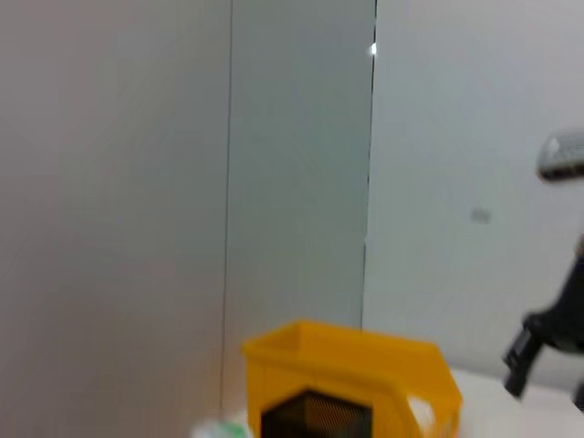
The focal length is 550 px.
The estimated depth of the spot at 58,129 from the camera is 47.3 cm.
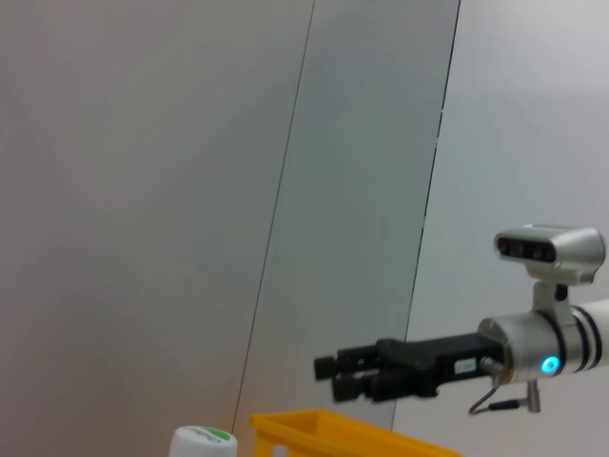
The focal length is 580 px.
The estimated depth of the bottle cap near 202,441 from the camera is 27.0 cm.
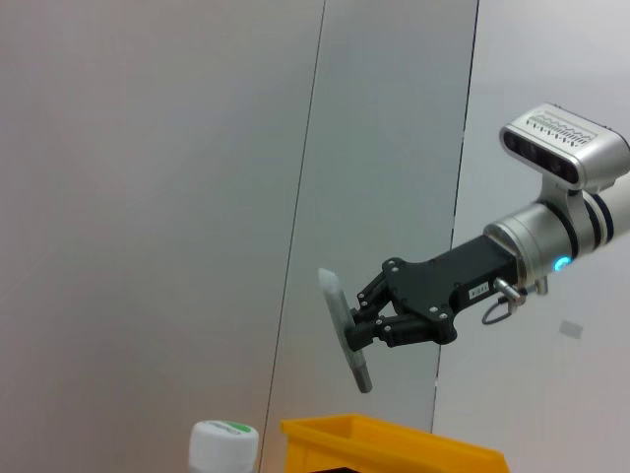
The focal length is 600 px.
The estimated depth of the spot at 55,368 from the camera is 49.1 cm.
